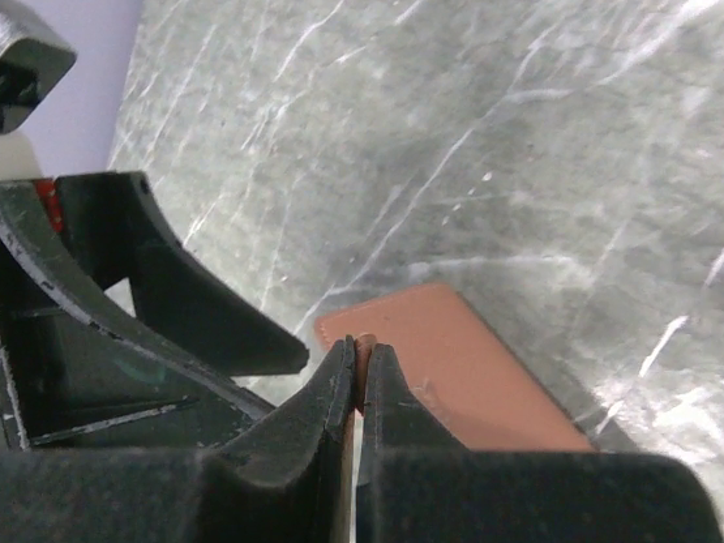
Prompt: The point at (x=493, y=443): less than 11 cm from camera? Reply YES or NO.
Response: NO

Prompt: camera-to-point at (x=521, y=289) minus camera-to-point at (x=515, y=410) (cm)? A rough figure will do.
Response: 3 cm

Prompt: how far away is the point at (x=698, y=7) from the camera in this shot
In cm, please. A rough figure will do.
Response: 19 cm

